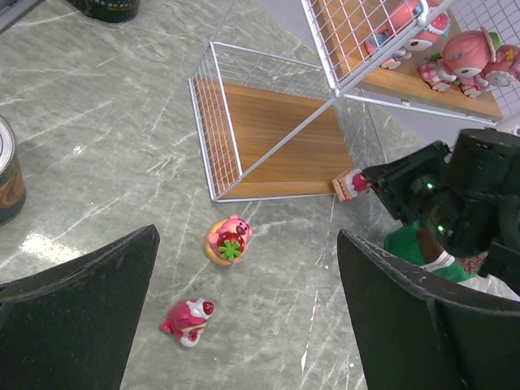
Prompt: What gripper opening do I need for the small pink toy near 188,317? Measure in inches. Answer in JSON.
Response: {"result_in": 1.5}

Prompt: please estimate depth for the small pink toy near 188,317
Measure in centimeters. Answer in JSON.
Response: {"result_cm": 31.0}

